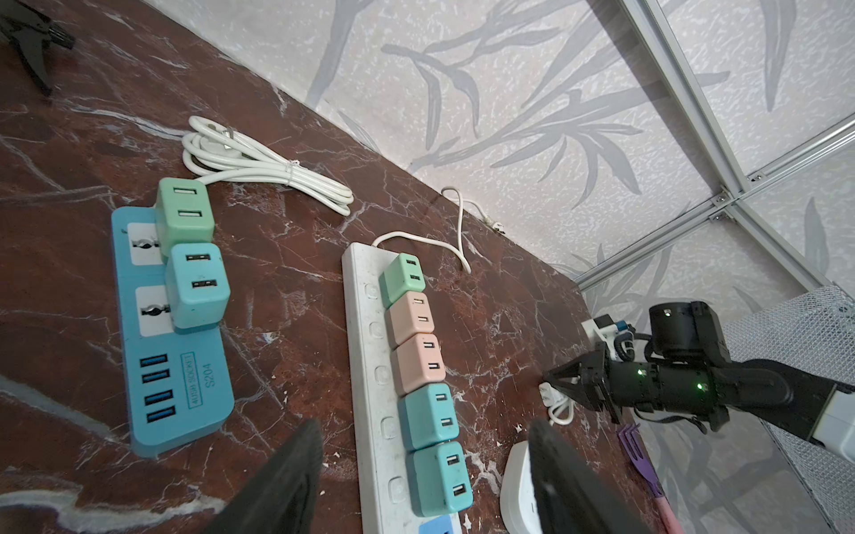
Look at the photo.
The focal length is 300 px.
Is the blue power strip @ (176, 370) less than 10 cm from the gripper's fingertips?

no

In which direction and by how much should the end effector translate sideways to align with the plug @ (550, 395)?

right: 20 cm

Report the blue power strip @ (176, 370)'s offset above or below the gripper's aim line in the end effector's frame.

down: 5 cm

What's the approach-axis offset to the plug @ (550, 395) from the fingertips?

27 cm

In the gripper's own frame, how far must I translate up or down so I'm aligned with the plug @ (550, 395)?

down: 29 cm

